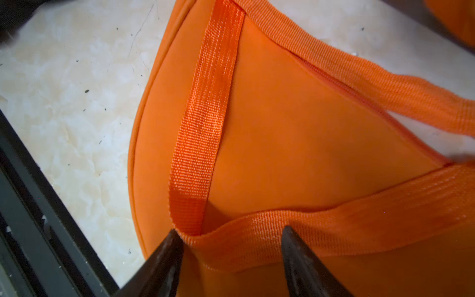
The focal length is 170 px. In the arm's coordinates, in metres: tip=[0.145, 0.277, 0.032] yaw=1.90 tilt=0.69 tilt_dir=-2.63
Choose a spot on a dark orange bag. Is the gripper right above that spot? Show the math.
Dark orange bag: at (268, 142)
Spot straight below the gripper: (234, 234)
Error right in the picture ≈ 0.023 m
Error up in the picture ≈ 0.054 m
Picture right, in the arm's axes = (cos(yaw), sin(yaw)) = (cos(1.90), sin(1.90)) = (-0.323, 0.946)
Picture up, in the arm's axes = (-sin(yaw), cos(yaw)) = (-0.946, -0.323)
Move = error right * picture right + error up * picture up = 0.023 * (-0.323, 0.946) + 0.054 * (-0.946, -0.323) = (-0.059, 0.004) m
Target = tip + move = (0.145, 0.277) + (-0.059, 0.004) = (0.086, 0.281) m
Length of the move = sqrt((-0.059)^2 + 0.004^2) = 0.059 m
Lined up (within 0.02 m)? 0.059 >= 0.02, so no
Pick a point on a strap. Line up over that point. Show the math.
Strap: at (385, 221)
Spot straight below the gripper: (234, 234)
Error right in the picture ≈ 0.087 m
Error up in the picture ≈ 0.009 m
Picture right, in the arm's axes = (cos(yaw), sin(yaw)) = (cos(1.90), sin(1.90)) = (-0.323, 0.946)
Picture up, in the arm's axes = (-sin(yaw), cos(yaw)) = (-0.946, -0.323)
Move = error right * picture right + error up * picture up = 0.087 * (-0.323, 0.946) + 0.009 * (-0.946, -0.323) = (-0.037, 0.079) m
Target = tip + move = (0.145, 0.277) + (-0.037, 0.079) = (0.108, 0.356) m
Length of the move = sqrt((-0.037)^2 + 0.079^2) = 0.087 m
Lined up before moving (within 0.02 m)? 0.087 >= 0.02, so no
